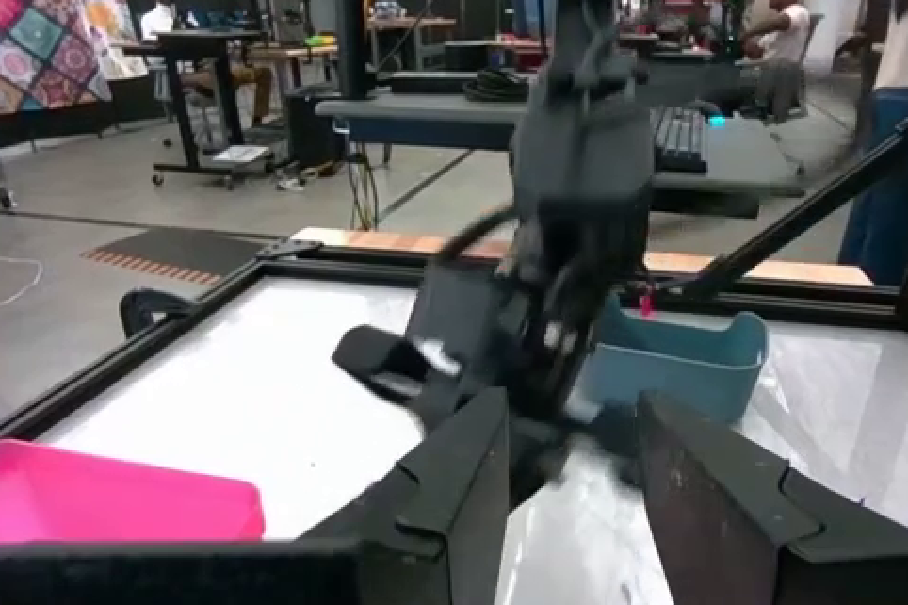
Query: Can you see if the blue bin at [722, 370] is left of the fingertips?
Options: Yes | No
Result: No
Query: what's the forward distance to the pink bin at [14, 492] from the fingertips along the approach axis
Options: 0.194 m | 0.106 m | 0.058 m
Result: 0.194 m
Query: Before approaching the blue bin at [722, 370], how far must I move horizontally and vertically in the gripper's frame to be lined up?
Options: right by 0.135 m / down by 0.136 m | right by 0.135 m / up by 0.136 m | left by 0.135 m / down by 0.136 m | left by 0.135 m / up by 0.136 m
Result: right by 0.135 m / down by 0.136 m
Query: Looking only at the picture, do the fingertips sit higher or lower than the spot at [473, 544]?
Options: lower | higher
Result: higher
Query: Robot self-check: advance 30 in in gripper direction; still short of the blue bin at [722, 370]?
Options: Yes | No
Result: No
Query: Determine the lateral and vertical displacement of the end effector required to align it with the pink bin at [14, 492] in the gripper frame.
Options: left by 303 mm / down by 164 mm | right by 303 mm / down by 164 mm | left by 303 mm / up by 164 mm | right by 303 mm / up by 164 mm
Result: left by 303 mm / down by 164 mm
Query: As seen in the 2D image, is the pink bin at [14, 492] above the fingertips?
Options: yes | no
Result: no
